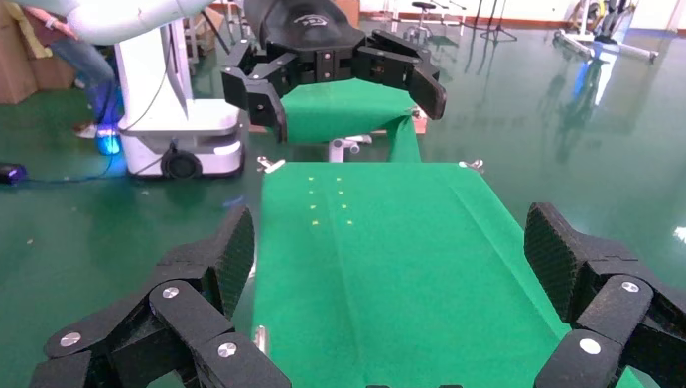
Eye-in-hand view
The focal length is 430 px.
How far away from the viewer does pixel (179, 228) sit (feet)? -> 5.5
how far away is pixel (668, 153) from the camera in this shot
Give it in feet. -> 7.8
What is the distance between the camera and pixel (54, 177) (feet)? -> 6.6
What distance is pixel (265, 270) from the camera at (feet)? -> 2.6
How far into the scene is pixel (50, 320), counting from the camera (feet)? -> 4.4
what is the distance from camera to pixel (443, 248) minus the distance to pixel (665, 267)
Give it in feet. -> -2.4
